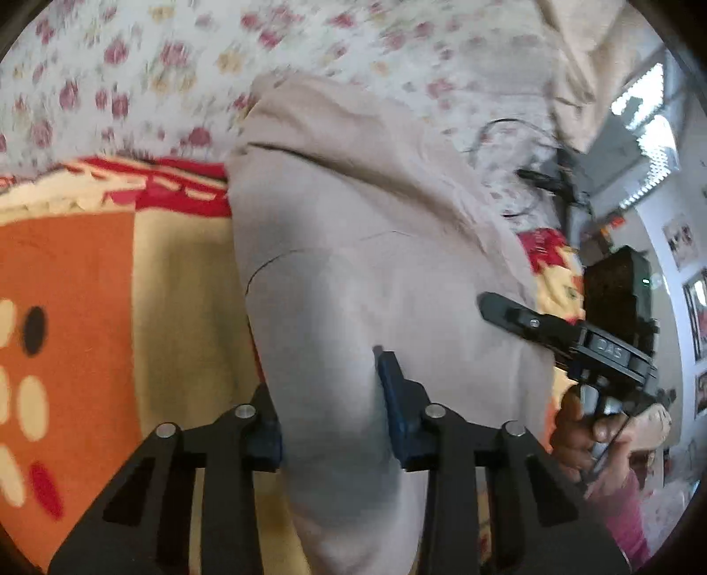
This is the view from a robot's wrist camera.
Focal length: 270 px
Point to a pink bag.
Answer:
Not visible.
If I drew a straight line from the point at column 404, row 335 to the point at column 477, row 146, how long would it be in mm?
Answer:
409
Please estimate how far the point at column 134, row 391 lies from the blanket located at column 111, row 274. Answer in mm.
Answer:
82
